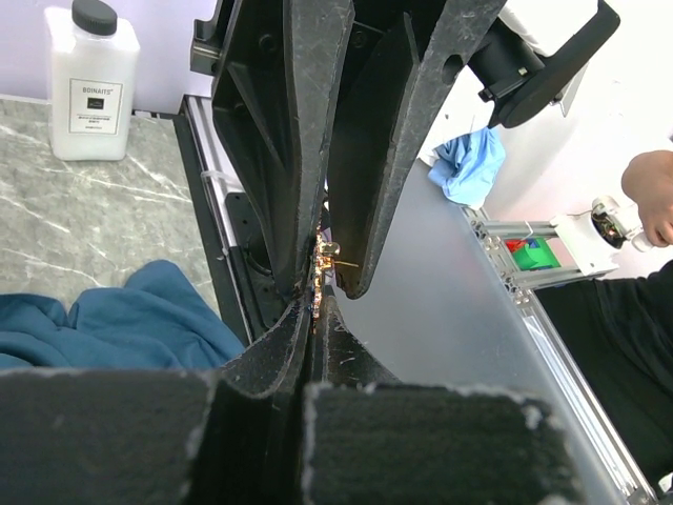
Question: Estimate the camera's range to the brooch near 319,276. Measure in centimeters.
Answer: Roughly 13.4 centimeters from the viewpoint.

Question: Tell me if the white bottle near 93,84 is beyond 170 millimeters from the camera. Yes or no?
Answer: yes

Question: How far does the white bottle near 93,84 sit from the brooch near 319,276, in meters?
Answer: Around 0.398 meters, point to point.

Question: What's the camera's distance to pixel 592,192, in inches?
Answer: Around 61.9 inches.

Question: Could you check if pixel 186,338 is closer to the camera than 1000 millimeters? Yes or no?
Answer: yes

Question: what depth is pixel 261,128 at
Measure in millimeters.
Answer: The depth is 132 millimeters.

